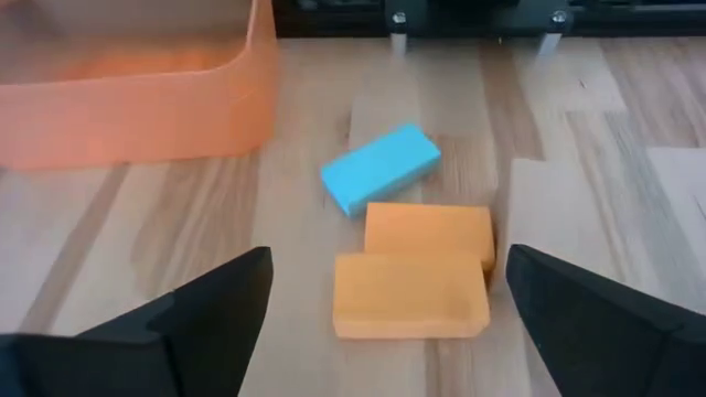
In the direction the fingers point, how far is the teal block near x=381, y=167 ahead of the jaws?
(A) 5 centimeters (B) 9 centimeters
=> (B) 9 centimeters
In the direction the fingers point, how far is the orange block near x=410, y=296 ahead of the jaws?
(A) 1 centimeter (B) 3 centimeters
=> (B) 3 centimeters
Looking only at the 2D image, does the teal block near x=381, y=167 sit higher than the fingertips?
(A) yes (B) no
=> (A) yes
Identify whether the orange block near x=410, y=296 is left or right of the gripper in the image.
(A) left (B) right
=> (B) right
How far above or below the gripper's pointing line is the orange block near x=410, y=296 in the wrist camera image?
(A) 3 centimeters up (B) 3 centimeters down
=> (B) 3 centimeters down
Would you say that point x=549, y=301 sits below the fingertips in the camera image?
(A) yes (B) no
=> (A) yes
